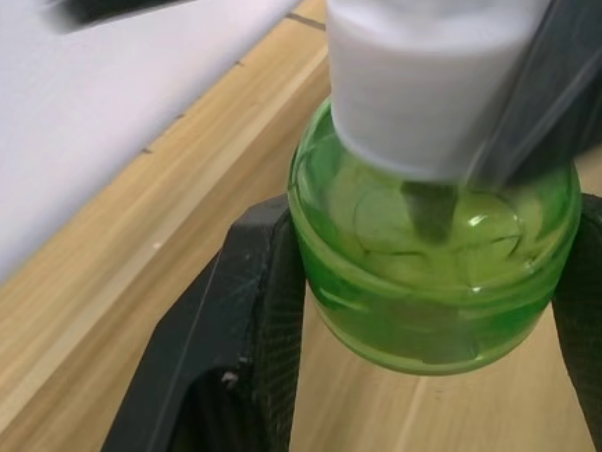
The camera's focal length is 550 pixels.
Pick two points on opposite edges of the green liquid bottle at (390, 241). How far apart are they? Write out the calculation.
Real size ≈ 3.8 cm
Edges: (291, 214), (555, 288)
Size in pixels = √((555 − 291)² + (288 − 214)²) = 274 px
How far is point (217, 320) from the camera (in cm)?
6.3
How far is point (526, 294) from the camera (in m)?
0.07
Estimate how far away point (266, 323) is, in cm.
6.4
